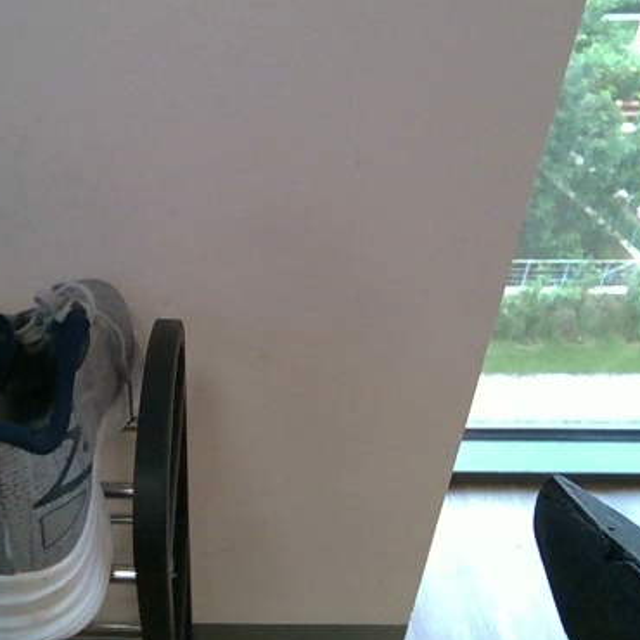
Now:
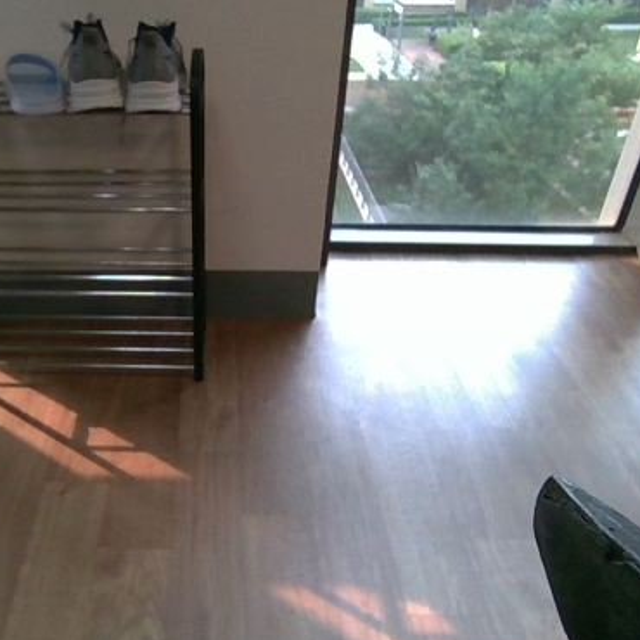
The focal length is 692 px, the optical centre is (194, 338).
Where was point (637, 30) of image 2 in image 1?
[632, 23]
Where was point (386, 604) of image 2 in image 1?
hidden
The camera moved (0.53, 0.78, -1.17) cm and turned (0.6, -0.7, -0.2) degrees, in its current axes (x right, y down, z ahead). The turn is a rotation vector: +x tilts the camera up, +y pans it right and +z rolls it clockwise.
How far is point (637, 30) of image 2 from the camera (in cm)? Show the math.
Match in image 1: (632, 23)
Lens distortion: too large to triangulate
Depth ≈ 146.7 cm
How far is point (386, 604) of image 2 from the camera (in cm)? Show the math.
Match in image 1: hidden, so can't triangulate
Depth ≈ 89.4 cm
